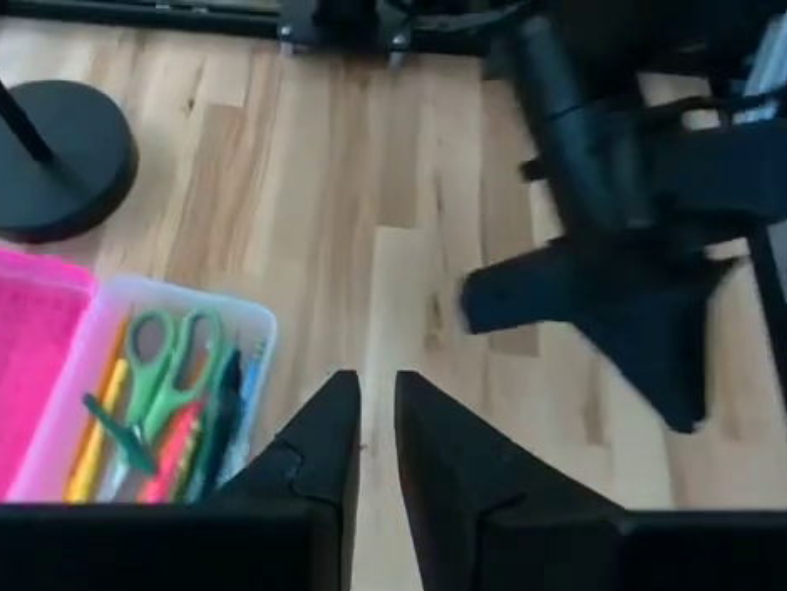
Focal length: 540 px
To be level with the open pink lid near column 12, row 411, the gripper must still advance 0.24 m.
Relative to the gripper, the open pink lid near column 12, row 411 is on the left.
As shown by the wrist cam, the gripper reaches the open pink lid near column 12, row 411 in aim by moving down.
